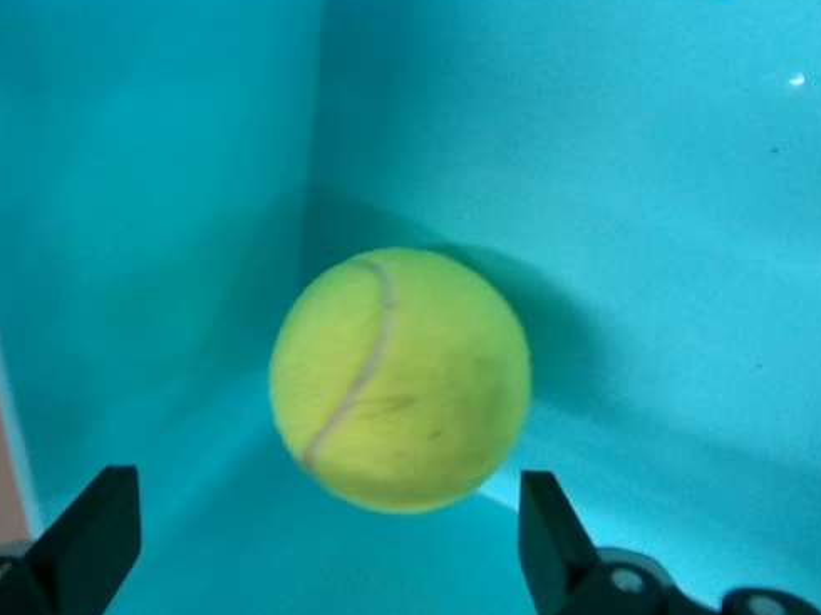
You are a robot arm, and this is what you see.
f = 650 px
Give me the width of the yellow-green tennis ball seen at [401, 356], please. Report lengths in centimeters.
6.3
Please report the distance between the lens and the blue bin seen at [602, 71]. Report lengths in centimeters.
14.4
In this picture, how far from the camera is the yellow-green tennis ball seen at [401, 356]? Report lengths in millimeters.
145
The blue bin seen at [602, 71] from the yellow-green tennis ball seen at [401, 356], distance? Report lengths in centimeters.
7.8
